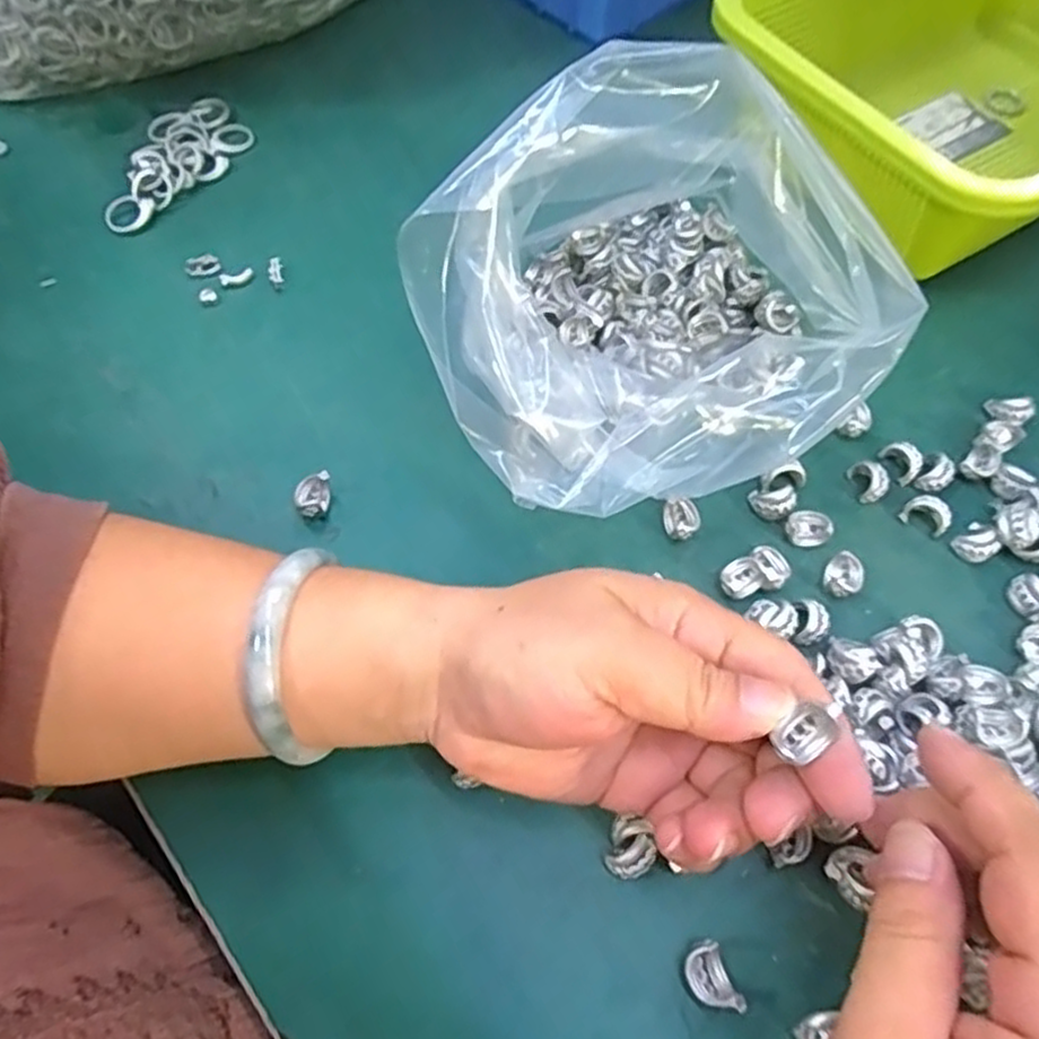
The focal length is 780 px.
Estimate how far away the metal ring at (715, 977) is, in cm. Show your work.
Opposite edges: (705, 940), (741, 1014)
Physical span ≈ 2.5 cm
Span in pixels = √((741 - 705)² + (1014 - 940)²) = 82 px
Depth = focal length · physical span / span in pixels = 780 · 2.5 / 82 = 23.8 cm
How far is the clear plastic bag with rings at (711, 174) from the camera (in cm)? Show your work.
Opposite edges: (464, 433), (828, 156)
Physical span ≈ 17.4 cm
Span in pixels = √((828 - 464)² + (433 - 156)²) = 457 px
Depth = focal length · physical span / span in pixels = 780 · 17.4 / 457 = 29.7 cm
